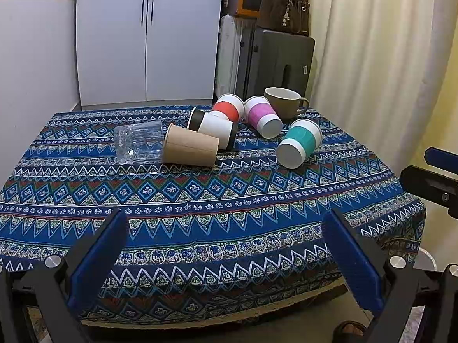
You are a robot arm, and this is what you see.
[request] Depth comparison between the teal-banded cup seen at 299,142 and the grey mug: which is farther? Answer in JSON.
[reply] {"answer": "grey mug"}
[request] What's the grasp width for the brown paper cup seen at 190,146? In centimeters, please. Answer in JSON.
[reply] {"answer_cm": 5.8}
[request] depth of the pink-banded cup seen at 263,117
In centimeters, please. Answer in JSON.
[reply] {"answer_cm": 51.5}
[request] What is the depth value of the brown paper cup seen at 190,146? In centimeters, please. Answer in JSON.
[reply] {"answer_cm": 38.5}
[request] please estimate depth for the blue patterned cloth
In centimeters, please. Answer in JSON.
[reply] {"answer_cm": 32.4}
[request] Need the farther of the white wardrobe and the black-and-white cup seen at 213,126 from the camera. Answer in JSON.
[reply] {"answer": "white wardrobe"}
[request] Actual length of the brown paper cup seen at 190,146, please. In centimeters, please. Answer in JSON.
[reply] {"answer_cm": 8.8}
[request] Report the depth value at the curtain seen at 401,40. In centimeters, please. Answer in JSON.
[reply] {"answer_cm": 71.0}
